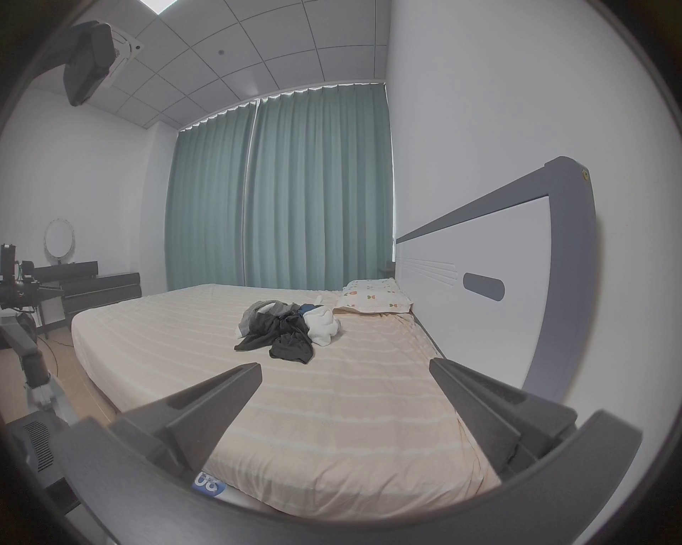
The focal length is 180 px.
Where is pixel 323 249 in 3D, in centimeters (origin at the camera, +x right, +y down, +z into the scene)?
(-18.4, -25.4, 195.2)

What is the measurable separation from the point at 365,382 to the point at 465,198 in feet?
1.776

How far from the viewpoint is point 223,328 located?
73.1 cm

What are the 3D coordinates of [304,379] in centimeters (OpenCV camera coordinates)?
(-9.5, 28.5, 44.7)

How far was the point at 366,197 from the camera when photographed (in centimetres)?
184.4

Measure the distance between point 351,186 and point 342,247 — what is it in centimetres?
66.3

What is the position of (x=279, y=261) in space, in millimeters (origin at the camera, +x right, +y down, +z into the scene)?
(-694, -133, 2025)

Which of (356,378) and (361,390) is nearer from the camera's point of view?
(361,390)

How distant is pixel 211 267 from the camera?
216.3 centimetres

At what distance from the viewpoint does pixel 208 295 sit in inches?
51.88

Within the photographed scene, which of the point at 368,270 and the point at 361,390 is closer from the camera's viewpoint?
the point at 361,390

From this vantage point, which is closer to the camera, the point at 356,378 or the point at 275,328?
the point at 356,378

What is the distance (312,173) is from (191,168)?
1955mm

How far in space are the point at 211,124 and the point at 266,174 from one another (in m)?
1.522

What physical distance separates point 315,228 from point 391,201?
853mm

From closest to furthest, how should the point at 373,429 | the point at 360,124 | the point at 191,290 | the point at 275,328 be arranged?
the point at 373,429, the point at 275,328, the point at 191,290, the point at 360,124

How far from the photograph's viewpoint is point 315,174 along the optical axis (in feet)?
6.107

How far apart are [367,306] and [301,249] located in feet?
4.043

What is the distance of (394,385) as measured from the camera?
1.368 ft

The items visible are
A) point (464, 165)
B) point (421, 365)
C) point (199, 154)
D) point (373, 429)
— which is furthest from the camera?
point (199, 154)

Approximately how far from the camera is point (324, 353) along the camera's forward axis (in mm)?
587

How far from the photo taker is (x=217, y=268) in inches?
84.53

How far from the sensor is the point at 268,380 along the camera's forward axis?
43.0 cm
